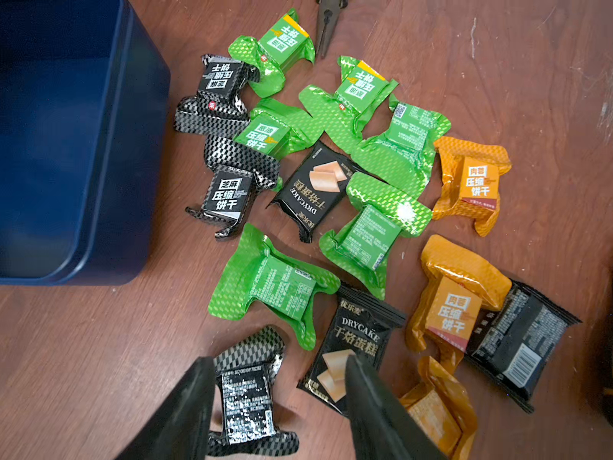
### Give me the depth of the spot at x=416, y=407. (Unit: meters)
0.184 m

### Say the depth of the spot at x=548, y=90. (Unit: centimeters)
29.1 cm

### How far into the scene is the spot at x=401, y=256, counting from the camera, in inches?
8.9 in

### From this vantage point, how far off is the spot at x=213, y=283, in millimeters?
201 mm

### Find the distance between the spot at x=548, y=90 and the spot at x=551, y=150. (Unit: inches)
2.7 in

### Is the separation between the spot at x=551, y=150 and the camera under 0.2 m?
No

